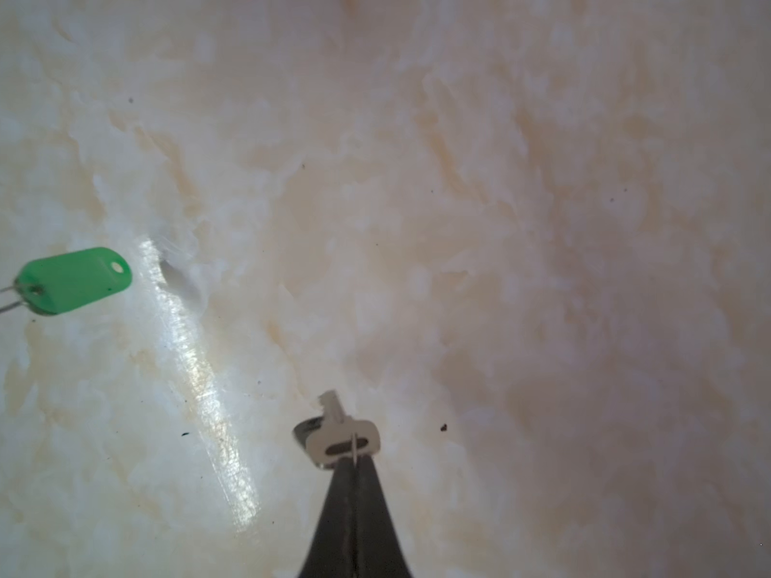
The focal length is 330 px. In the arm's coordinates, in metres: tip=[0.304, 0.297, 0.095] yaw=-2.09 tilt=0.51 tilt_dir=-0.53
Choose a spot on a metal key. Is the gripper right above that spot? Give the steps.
Metal key: at (343, 436)
Spot straight below the gripper: (348, 394)
Offset right in the picture ≈ -0.001 m
Offset up in the picture ≈ 0.006 m (measured in the arm's xy plane; from this camera angle, the point appears below the landing spot)
Picture right, in the arm's axes = (cos(yaw), sin(yaw)) = (cos(-2.09), sin(-2.09)) = (-0.496, -0.868)
Picture up, in the arm's axes = (-sin(yaw), cos(yaw)) = (0.868, -0.496)
Move = offset right × picture right + offset up × picture up = -0.001 × (-0.496, -0.868) + 0.006 × (0.868, -0.496) = (0.006, -0.002) m
Goal = tip + move = (0.304, 0.297) + (0.006, -0.002) = (0.310, 0.295) m
Length of the move = √(0.006² + (-0.002)²) = 0.006 m
Lined up (within 0.02 m)? 0.006 < 0.02, so yes
